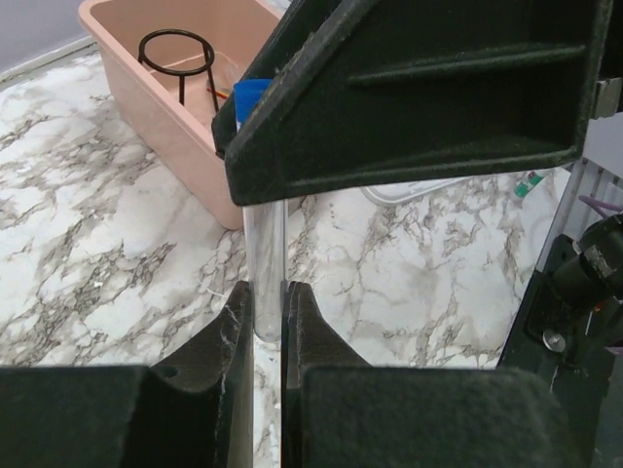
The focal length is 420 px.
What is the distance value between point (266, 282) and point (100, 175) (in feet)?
1.49

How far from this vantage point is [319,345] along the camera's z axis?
8.9 centimetres

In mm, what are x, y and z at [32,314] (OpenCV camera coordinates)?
(-270, 78, 394)

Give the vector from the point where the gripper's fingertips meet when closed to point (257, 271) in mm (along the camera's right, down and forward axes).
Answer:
(-4, -9, -22)

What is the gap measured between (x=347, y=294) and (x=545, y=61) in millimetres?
417

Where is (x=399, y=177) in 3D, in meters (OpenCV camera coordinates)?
(0.021, -0.014, 0.103)

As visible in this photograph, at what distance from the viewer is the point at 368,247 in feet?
1.78

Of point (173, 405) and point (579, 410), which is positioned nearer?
point (173, 405)

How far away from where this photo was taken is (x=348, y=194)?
1.913 ft

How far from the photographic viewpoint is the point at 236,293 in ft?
0.41

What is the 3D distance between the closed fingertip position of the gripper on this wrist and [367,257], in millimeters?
392

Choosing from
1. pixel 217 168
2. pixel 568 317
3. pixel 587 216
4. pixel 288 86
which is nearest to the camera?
pixel 288 86

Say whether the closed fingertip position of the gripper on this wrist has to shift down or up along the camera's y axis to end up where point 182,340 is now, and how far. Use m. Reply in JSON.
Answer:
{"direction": "down", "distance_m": 0.087}

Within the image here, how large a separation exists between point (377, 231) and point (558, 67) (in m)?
0.47

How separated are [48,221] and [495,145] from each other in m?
0.48

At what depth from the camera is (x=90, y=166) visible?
50.4 cm

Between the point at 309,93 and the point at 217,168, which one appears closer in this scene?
the point at 309,93

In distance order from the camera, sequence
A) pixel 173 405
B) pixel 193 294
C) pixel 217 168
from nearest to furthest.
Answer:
pixel 173 405, pixel 217 168, pixel 193 294

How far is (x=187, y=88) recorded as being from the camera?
0.59 m

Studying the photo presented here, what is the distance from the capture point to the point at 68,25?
0.61m

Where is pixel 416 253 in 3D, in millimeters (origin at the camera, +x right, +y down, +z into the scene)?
(136, 26, 556)

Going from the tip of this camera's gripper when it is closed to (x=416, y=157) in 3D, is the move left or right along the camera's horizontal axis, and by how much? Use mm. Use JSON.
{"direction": "right", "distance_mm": 38}

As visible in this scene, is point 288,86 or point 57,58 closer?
point 288,86

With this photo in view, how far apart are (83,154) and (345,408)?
0.57 meters

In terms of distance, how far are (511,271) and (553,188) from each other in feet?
0.71

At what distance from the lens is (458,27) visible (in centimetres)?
9.3

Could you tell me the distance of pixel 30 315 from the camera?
39.3 cm
